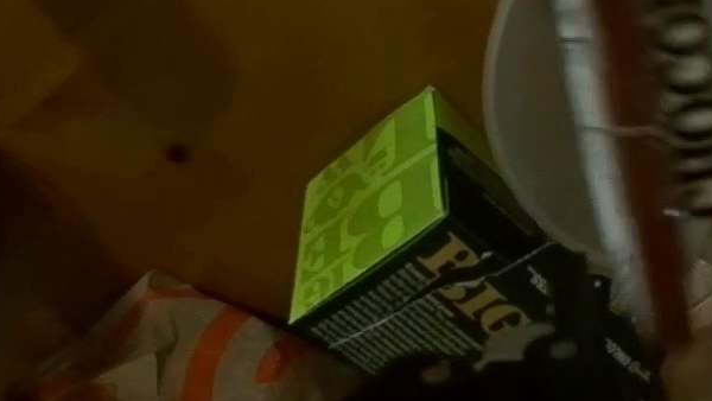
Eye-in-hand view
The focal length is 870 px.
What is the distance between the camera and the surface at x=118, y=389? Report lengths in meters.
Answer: The surface at x=118, y=389 sits 0.356 m from the camera.
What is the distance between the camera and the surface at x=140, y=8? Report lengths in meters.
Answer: The surface at x=140, y=8 sits 0.326 m from the camera.
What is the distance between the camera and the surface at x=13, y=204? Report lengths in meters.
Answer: The surface at x=13, y=204 sits 0.379 m from the camera.
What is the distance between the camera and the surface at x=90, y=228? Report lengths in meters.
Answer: The surface at x=90, y=228 sits 0.385 m from the camera.
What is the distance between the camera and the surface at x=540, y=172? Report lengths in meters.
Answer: The surface at x=540, y=172 sits 0.216 m from the camera.
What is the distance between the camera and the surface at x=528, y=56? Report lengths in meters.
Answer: The surface at x=528, y=56 sits 0.196 m from the camera.
